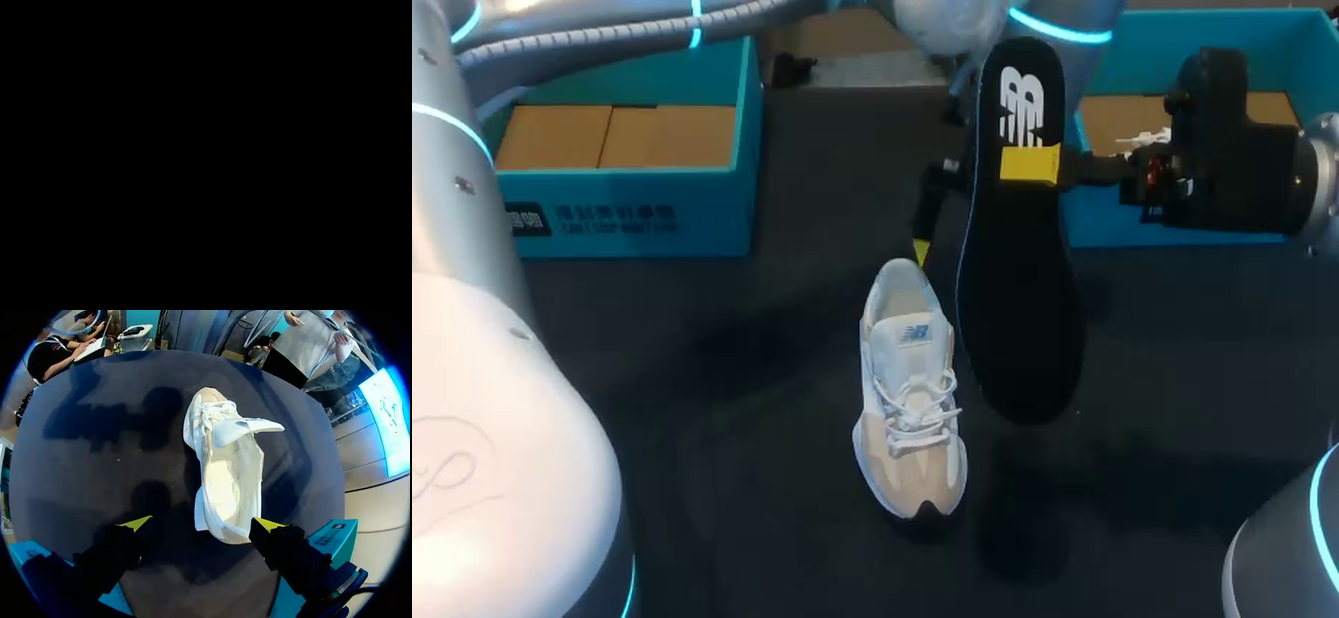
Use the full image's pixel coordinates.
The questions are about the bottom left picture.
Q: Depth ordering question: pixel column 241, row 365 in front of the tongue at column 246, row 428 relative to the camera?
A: No.
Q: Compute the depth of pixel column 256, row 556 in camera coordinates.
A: 24.6 cm.
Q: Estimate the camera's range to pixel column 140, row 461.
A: 23.5 cm.
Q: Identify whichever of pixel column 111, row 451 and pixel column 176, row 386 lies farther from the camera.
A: Pixel column 176, row 386.
